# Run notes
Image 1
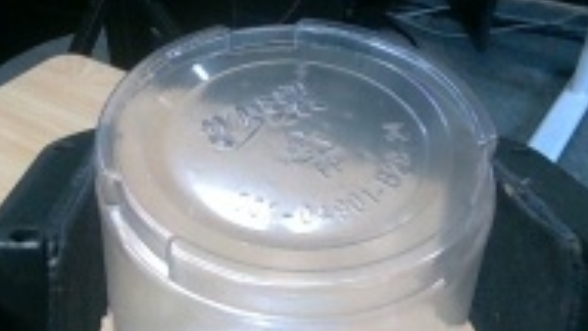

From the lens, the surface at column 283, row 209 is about 0.078 meters away.
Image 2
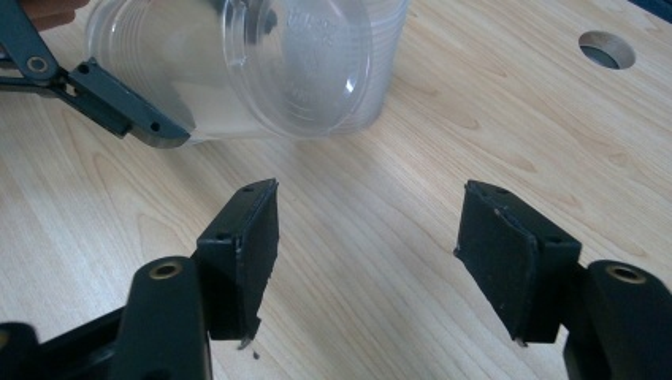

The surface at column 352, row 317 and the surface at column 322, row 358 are 0.027 meters apart.
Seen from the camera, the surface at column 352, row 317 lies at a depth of 0.193 meters.
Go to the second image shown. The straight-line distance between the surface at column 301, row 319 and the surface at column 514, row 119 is 0.216 meters.
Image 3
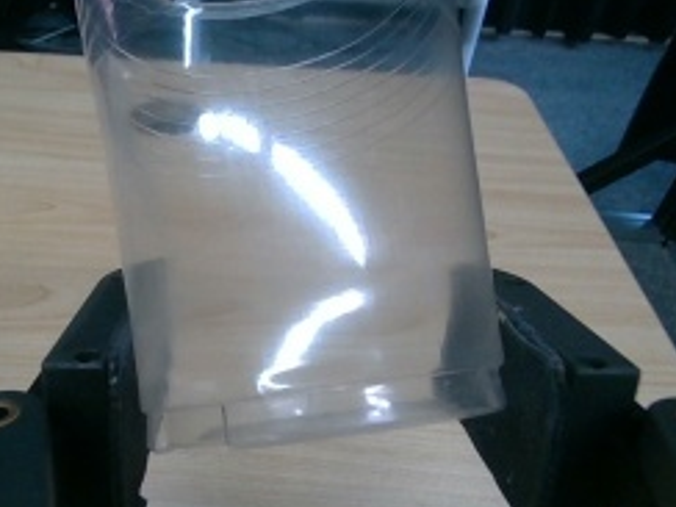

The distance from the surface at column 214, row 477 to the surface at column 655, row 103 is 1.330 meters.
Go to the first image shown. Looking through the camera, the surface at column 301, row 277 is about 0.072 meters away.
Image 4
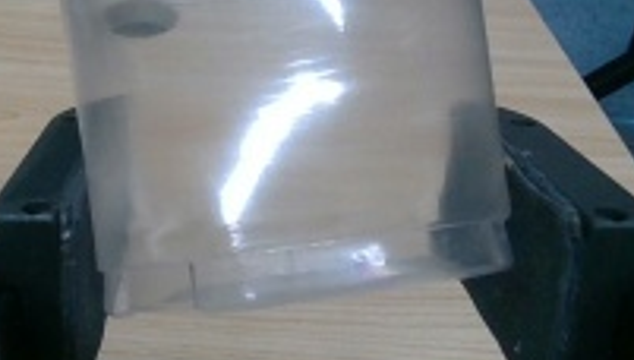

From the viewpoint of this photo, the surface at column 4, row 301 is 0.066 meters away.
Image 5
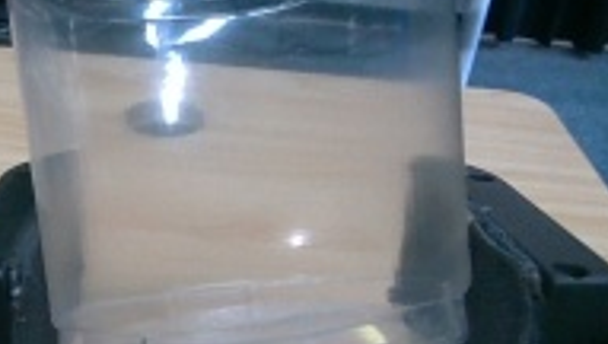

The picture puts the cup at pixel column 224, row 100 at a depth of 0.072 meters.
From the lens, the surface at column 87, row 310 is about 0.074 meters away.
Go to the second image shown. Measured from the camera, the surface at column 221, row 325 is 0.072 meters away.
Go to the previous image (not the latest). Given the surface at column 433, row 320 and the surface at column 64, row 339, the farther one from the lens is the surface at column 433, row 320.
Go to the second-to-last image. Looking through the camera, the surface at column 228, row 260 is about 0.071 meters away.
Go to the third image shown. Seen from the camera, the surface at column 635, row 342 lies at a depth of 0.281 meters.
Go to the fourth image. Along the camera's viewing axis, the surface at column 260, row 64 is 0.073 meters out.
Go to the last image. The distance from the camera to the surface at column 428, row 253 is 0.081 meters.
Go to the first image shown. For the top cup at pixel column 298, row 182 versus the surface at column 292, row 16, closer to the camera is the top cup at pixel column 298, row 182.
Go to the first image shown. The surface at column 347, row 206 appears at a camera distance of 0.080 meters.
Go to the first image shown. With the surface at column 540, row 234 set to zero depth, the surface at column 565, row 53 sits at 1.833 meters.
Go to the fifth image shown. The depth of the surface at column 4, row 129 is 0.384 meters.
